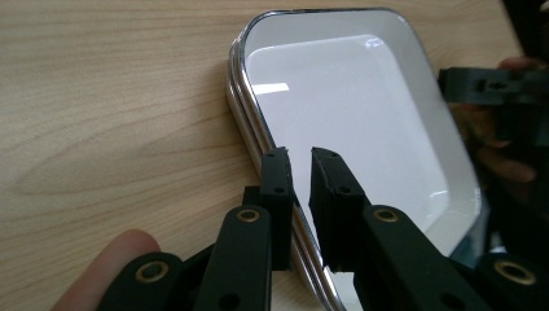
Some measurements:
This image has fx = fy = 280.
Question: The tray @ x=361, y=130 vs the spot at pixel x=154, y=13: is the first one farther from the camera?
Answer: yes

Question: Which sits in front relative to the camera, the spot at pixel x=339, y=218 or the spot at pixel x=108, y=20?
Answer: the spot at pixel x=339, y=218

Question: Identify the one closer to the camera: the spot at pixel x=3, y=193 or the spot at pixel x=194, y=21.
Answer: the spot at pixel x=3, y=193

Question: What is the depth value of the spot at pixel x=140, y=68?
Answer: 0.120 m

Question: Does the gap between the lens and the spot at pixel x=74, y=253 exceed 0.04 m?
Answer: yes

Question: What distance is there between the spot at pixel x=339, y=218 and the tray @ x=361, y=130?
Answer: 0.121 m

